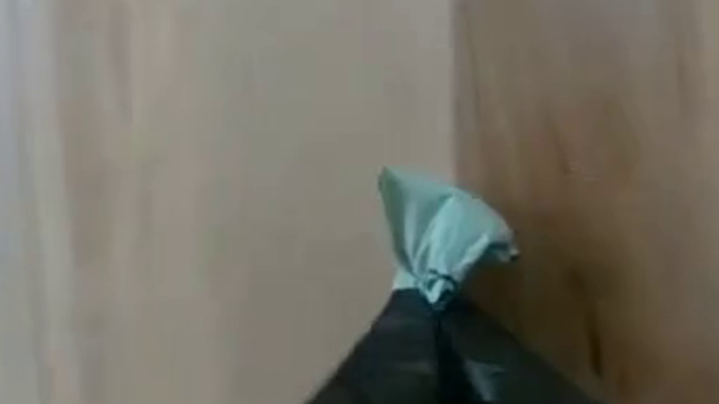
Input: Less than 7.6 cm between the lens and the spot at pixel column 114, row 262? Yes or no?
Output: no
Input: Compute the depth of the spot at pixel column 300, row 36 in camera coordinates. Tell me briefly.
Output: Around 11 cm.
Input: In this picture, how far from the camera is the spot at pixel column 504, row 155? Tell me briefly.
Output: Close to 10 cm.
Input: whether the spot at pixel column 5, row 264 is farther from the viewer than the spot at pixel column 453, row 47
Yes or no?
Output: yes
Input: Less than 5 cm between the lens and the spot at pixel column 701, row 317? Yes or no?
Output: no
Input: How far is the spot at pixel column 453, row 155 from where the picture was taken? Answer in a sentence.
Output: It's 11 cm away.
